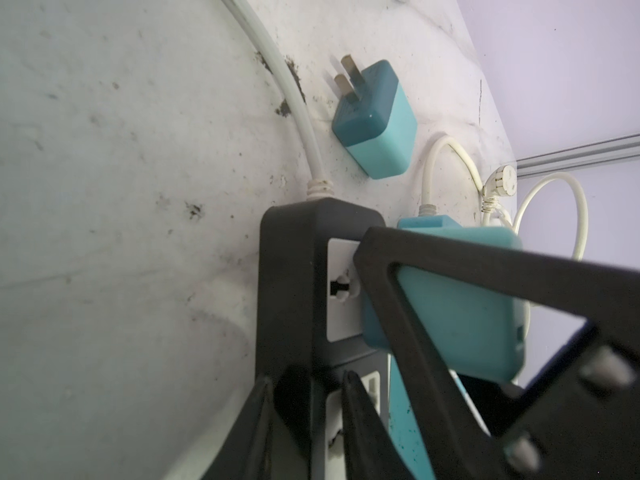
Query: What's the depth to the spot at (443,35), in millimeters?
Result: Maybe 289mm.
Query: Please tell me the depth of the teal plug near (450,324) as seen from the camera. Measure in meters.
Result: The camera is 0.079m from the teal plug near (450,324).
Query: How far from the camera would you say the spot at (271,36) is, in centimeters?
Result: The camera is 12.0cm from the spot at (271,36).
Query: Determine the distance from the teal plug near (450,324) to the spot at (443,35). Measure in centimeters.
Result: About 32.2cm.
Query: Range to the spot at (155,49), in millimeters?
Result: 85mm.
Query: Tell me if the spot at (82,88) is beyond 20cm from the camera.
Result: nope
